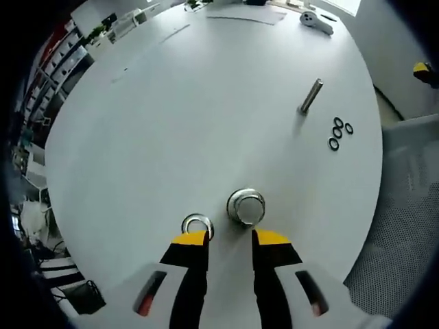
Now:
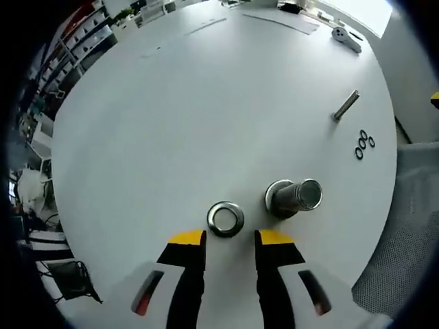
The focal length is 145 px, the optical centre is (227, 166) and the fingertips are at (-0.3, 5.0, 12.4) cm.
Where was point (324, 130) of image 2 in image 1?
[292, 125]
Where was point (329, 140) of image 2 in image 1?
[298, 136]
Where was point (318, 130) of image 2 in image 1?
[287, 126]
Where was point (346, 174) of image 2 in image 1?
[321, 168]
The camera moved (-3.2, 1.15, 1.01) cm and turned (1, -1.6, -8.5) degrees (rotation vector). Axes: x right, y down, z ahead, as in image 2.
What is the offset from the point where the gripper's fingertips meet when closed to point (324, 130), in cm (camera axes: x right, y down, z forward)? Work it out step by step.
Match in image 1: (292, 125)
Lens distortion: too large to triangulate
Depth by eye ~ 15.6 cm
Right of the camera ~ 12.6 cm
Down from the camera ~ -4.7 cm
Offset = (right, down, depth) - fingertips = (12.6, -4.7, 15.6) - (-0.3, 5.0, 12.4) = (12.9, -9.7, 3.2) cm
Would the fingertips close on that exact spot? no
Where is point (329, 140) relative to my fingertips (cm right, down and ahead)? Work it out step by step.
Match in image 1: (298, 136)
Lens distortion: too large to triangulate
Depth by eye ~ 15.2 cm
Right of the camera ~ 13.1 cm
Down from the camera ~ -3.3 cm
Offset = (right, down, depth) - fingertips = (13.1, -3.3, 15.2) - (-0.3, 5.0, 12.4) = (13.4, -8.3, 2.8) cm
Would the fingertips close on that exact spot? no
